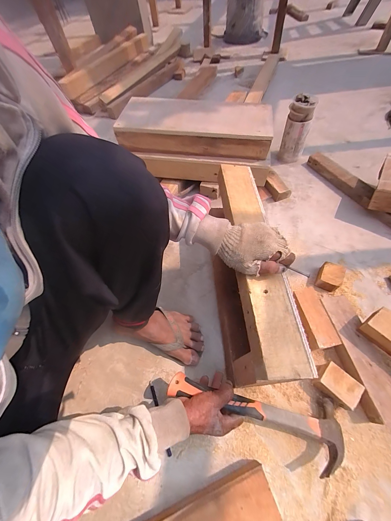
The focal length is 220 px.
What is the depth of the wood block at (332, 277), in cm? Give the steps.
Opposite edges: (334, 263), (326, 291)
Physical size parallel to the image plane: about 7.9 cm
Size in the image = sqrt((334 - 326)^2 + (291 - 263)^2) = 29 px
Depth = focal length * physical size / size in the image = 220 * 7.9 / 29 = 59.9 cm
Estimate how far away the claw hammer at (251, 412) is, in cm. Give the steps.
Opposite edges: (176, 372), (343, 460)
Physical size parallel to the image plane: about 34.4 cm
Size in the image = sqrt((343 - 176)^2 + (460 - 372)^2) = 189 px
Depth = focal length * physical size / size in the image = 220 * 34.4 / 189 = 40.0 cm
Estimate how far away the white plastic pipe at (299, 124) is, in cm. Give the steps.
Opposite edges: (306, 94), (286, 163)
Physical size parallel to the image plane: about 26.6 cm
Size in the image = sqrt((306 - 286)^2 + (163 - 94)^2) = 72 px
Depth = focal length * physical size / size in the image = 220 * 26.6 / 72 = 81.3 cm
